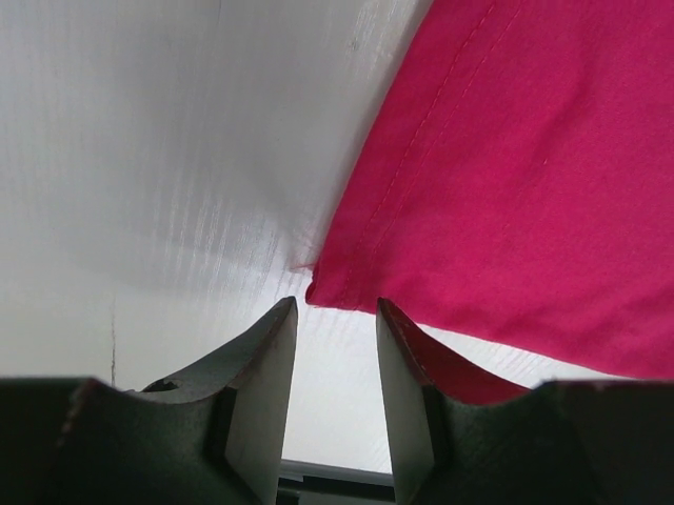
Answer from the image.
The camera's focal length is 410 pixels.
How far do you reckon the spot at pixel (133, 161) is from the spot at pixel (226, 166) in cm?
3
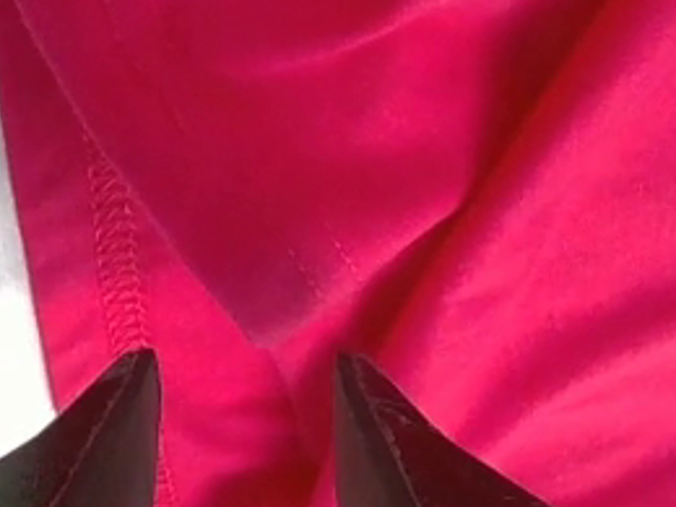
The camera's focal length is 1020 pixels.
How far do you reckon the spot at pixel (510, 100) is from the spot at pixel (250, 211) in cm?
4
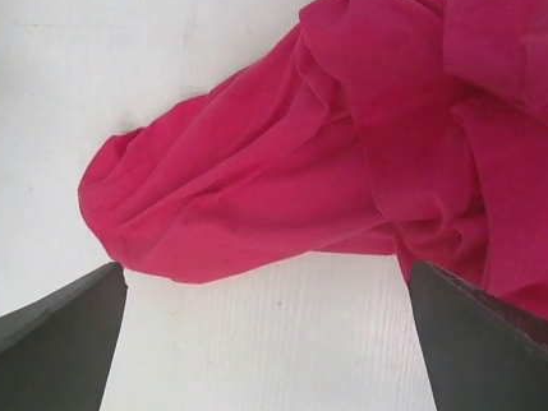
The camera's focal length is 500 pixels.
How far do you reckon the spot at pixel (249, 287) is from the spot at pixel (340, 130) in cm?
14
